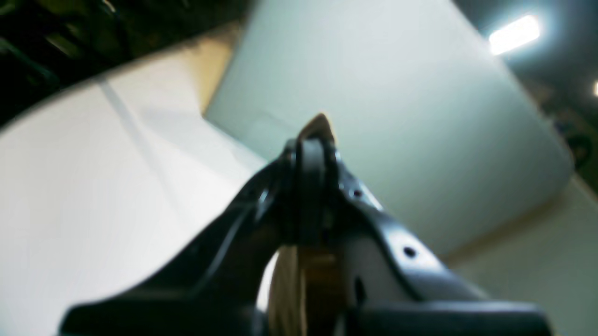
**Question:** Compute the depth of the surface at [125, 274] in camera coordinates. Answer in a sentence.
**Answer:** The range from the camera to the surface at [125, 274] is 0.312 metres.

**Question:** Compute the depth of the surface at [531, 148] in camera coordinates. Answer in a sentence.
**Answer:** The range from the camera to the surface at [531, 148] is 0.564 metres.

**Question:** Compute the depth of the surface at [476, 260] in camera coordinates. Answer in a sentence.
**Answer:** The range from the camera to the surface at [476, 260] is 0.743 metres.

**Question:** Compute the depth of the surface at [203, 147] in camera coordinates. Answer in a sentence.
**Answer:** The range from the camera to the surface at [203, 147] is 0.546 metres.

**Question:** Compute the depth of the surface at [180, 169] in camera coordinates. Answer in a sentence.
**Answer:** The range from the camera to the surface at [180, 169] is 0.470 metres.

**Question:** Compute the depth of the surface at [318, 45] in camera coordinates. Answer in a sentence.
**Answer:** The range from the camera to the surface at [318, 45] is 0.489 metres.

